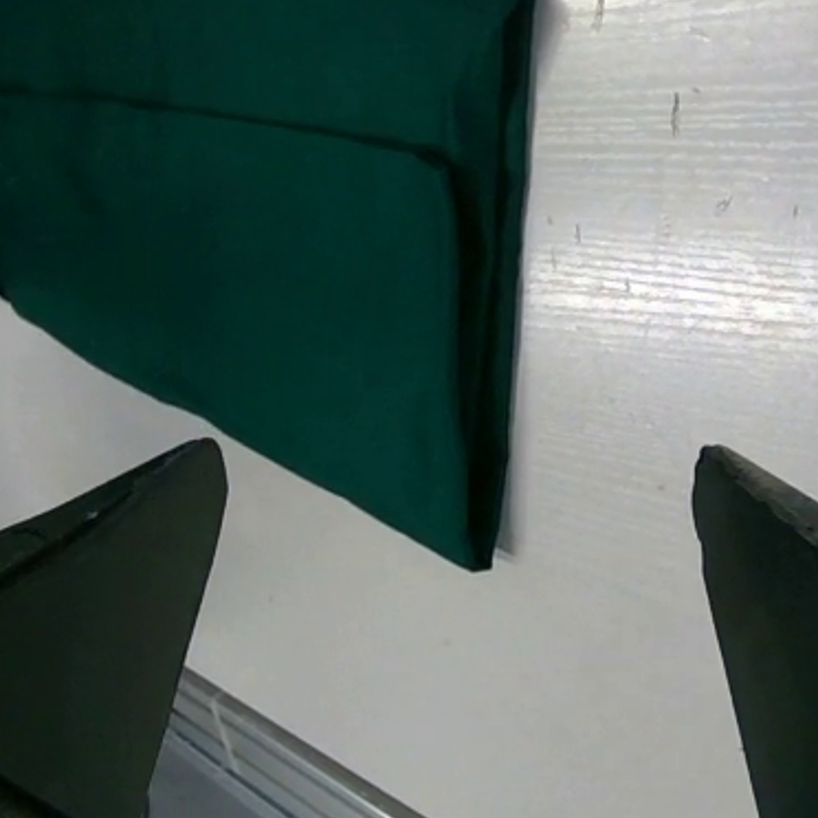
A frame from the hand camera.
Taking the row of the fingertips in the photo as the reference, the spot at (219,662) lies below it.
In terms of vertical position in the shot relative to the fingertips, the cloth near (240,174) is further up.
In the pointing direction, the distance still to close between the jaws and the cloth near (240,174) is 20.9 centimeters.
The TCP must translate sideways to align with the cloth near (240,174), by 10.0 centimeters left.
